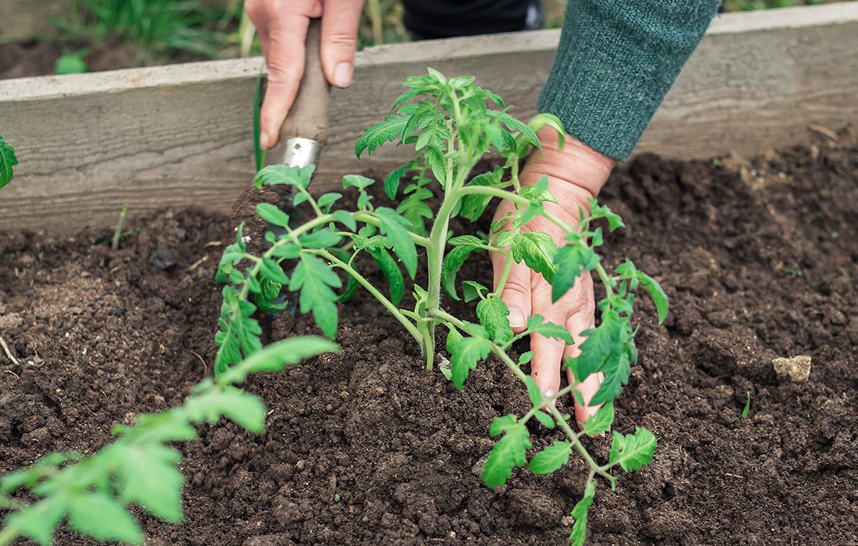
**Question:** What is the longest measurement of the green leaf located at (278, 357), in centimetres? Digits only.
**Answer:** 6

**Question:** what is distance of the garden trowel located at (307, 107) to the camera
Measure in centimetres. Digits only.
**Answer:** 90

